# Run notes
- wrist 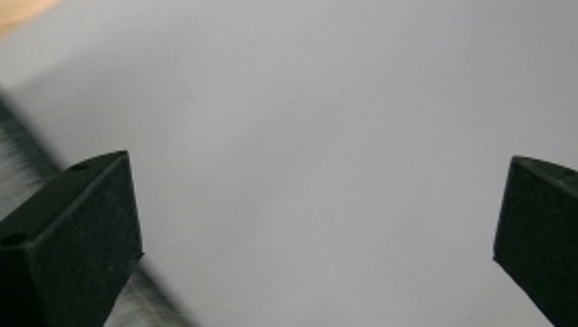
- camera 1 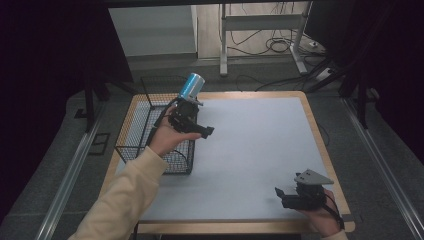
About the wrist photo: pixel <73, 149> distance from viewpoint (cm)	28
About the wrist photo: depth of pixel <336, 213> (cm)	27
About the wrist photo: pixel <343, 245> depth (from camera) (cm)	27
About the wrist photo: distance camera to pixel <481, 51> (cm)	33
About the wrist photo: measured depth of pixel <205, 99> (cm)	30
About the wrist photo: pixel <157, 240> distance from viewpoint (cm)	26
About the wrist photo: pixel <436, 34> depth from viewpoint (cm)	34
